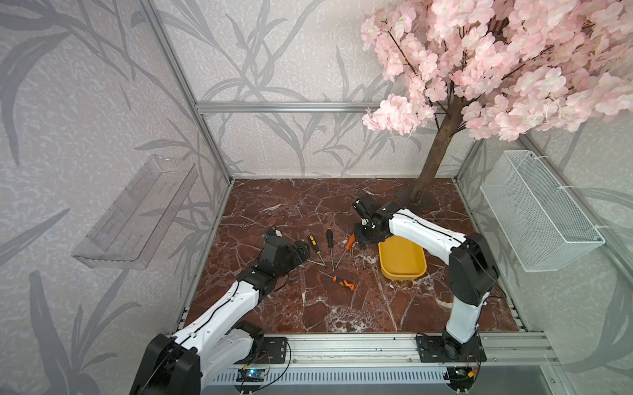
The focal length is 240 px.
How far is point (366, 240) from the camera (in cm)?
80.3
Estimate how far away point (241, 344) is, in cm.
59.6
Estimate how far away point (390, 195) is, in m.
1.17
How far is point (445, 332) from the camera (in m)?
0.66
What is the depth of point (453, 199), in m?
1.15
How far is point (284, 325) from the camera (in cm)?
79.9
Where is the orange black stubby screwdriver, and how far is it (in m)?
(351, 287), 0.858 m
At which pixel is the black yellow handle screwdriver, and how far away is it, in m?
(312, 238), 0.984 m
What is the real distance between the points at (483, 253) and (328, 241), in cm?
59.4
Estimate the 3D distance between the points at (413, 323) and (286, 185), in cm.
79.8
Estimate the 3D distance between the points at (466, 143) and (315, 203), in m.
0.76
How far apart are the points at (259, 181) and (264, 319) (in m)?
0.66
